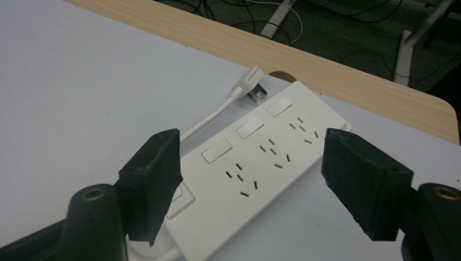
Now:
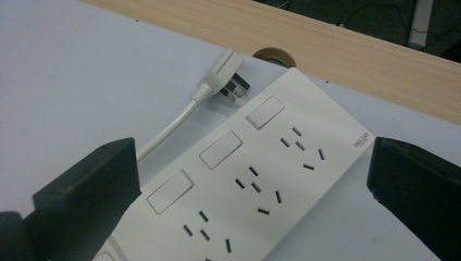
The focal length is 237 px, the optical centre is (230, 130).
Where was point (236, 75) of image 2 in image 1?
[258, 84]
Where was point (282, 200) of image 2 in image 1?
[290, 160]
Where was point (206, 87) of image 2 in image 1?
[239, 89]
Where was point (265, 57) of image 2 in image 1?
[276, 77]
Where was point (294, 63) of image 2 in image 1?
[296, 82]
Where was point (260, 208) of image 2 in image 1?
[276, 164]
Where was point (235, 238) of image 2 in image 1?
[260, 180]
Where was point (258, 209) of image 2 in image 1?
[275, 164]
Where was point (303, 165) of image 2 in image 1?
[304, 140]
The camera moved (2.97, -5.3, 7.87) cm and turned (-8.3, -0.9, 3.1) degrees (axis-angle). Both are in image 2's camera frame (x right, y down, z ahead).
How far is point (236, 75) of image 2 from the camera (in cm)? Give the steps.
Same point in image 1: (258, 84)
Lens distortion: small
Without the rotation = (258, 84) rotated by (8.3, 0.9, -3.1) degrees = (259, 45)
Shift in y = 45 - 75 = -30 px
Pixels from centre = 45 - 130 = -85 px
Depth = (focal length * move down - pixels from centre * move ahead) / shift = (237 * (-5.3) - (-85) * 7.87) / (-30) = (-1256.1 - (-668.95)) / (-30) = -587.15 / (-30) = 19.6 cm
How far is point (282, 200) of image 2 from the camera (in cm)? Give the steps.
Same point in image 1: (290, 160)
Lens distortion: small
Without the rotation = (290, 160) rotated by (8.3, 0.9, -3.1) degrees = (294, 122)
Shift in y = 122 - 200 = -78 px
Pixels from centre = 122 - 130 = -8 px
Depth = (focal length * move down - pixels from centre * move ahead) / shift = (237 * (-5.3) - (-8) * 7.87) / (-78) = (-1256.1 - (-62.96)) / (-78) = -1193.14 / (-78) = 15.3 cm
